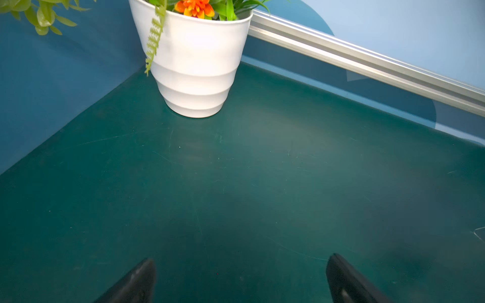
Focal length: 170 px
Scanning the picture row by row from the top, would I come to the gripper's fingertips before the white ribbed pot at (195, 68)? no
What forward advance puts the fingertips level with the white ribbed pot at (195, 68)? 13.6 cm
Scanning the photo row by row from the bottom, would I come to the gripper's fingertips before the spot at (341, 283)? no
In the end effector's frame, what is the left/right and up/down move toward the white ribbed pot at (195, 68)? left by 4.6 cm, up by 8.8 cm
